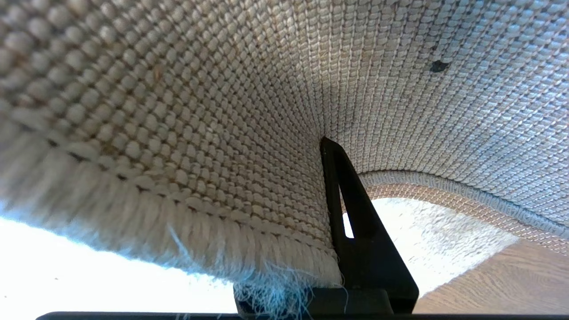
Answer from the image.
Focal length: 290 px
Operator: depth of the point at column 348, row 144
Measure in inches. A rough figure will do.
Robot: 6 in
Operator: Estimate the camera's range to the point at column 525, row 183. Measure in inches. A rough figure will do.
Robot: 6 in
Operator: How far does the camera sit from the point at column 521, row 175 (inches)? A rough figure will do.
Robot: 5 in
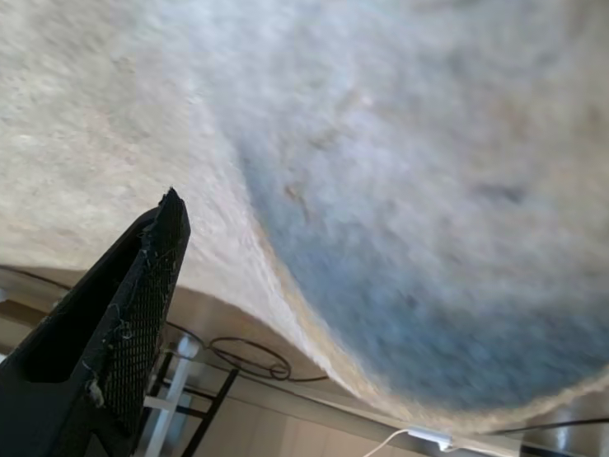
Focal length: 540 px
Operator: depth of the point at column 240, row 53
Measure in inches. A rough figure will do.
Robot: 6 in
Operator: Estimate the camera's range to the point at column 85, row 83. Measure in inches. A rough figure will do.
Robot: 8 in
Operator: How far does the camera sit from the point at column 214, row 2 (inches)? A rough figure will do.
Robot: 5 in
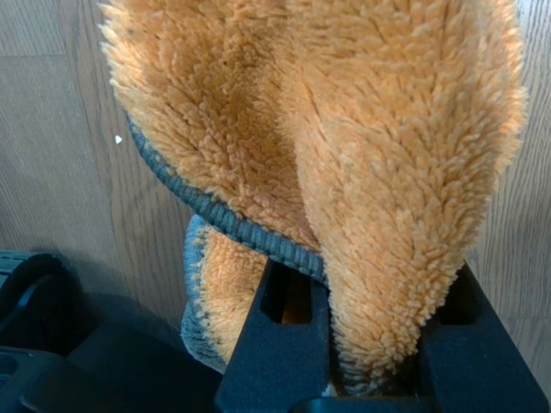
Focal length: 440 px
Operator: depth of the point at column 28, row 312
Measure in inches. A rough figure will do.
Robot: 18 in
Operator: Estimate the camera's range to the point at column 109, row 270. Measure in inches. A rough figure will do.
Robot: 21 in
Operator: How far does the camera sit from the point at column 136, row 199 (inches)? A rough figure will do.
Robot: 19 in
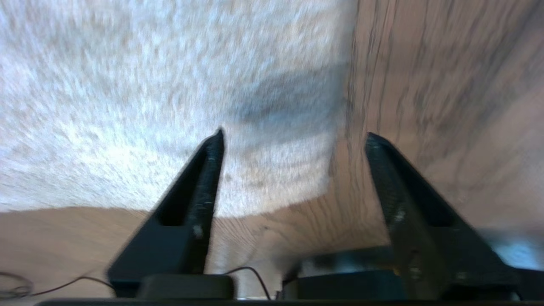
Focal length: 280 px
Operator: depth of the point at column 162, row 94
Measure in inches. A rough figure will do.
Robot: 7 in
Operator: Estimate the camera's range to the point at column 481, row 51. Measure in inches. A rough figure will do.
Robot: 6 in
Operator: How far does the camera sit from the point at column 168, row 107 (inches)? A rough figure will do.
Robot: 7 in
